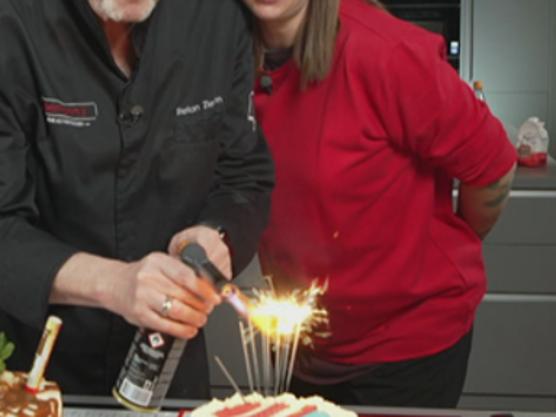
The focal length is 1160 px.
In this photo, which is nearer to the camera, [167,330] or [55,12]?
[167,330]

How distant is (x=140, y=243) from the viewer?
210cm

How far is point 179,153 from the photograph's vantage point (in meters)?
2.10

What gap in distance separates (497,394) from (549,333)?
12.5 inches

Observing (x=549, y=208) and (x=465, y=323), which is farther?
(x=549, y=208)

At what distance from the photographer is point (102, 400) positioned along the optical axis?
2.10 meters

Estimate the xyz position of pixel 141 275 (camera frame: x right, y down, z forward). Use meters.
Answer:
(-0.20, 0.10, 1.68)

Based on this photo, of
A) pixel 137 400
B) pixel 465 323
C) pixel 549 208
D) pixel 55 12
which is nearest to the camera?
pixel 137 400

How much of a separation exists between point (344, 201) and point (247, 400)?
74 cm

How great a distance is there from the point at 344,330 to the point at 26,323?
73 cm

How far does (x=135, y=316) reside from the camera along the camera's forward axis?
1682mm

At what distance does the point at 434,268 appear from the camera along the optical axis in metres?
2.45

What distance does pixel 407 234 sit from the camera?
242 centimetres

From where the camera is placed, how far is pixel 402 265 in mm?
2403

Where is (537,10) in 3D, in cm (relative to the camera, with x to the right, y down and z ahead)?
(206, -159, 948)

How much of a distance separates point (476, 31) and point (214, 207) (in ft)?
25.3

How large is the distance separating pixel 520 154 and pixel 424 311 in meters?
2.78

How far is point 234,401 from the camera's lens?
1693mm

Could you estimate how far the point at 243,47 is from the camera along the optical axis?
2196mm

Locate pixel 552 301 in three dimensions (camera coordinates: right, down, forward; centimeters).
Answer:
(106, 36, 465)

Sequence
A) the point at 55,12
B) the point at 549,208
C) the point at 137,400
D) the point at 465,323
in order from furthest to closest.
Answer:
the point at 549,208 → the point at 465,323 → the point at 55,12 → the point at 137,400

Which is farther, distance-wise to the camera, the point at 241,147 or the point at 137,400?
the point at 241,147

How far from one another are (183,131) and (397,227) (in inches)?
21.6
